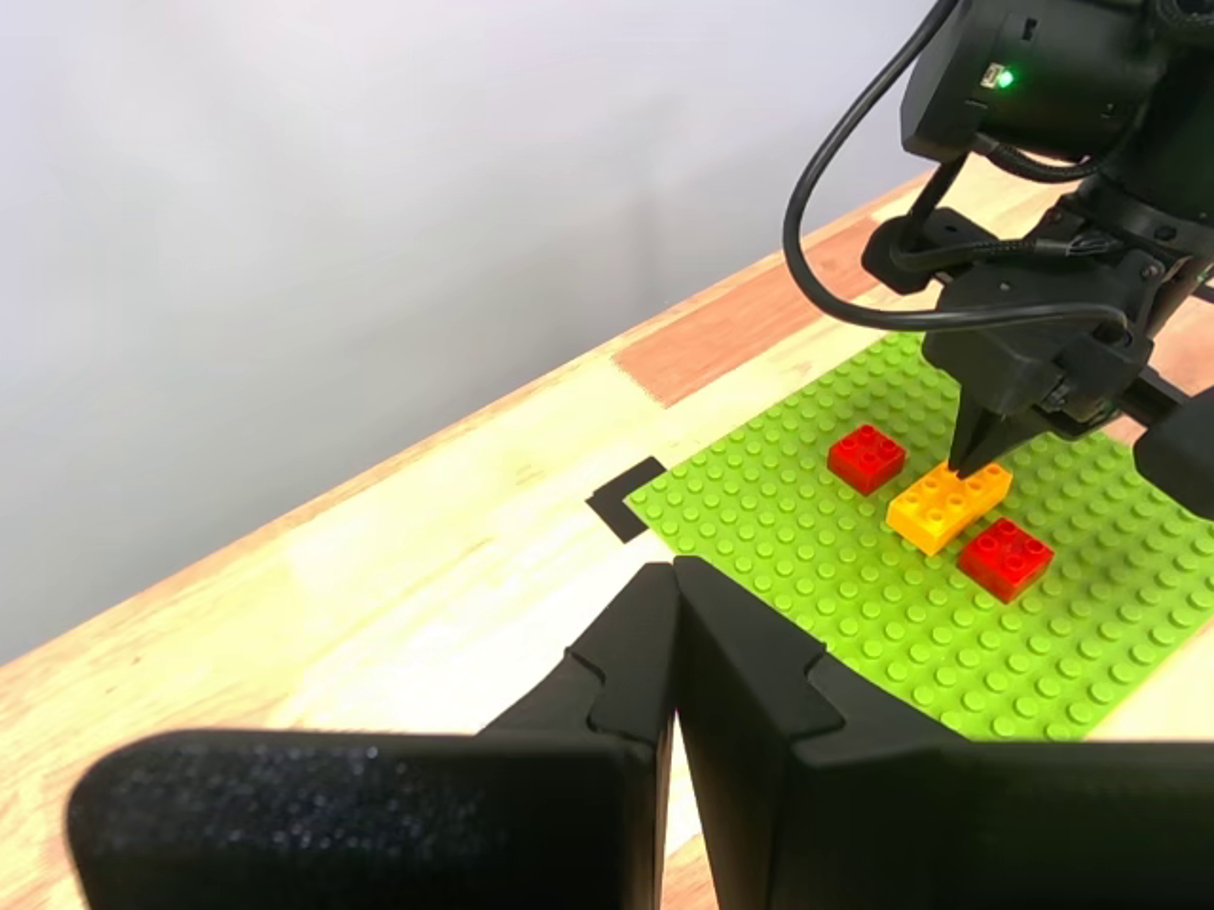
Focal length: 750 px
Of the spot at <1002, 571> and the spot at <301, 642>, the spot at <301, 642> is lower.
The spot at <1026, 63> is 0.25 metres above the table.
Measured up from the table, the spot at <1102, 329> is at 0.16 metres.
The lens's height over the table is 0.37 metres.
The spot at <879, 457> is 0.02 metres above the table.
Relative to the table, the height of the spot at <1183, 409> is 0.14 metres.
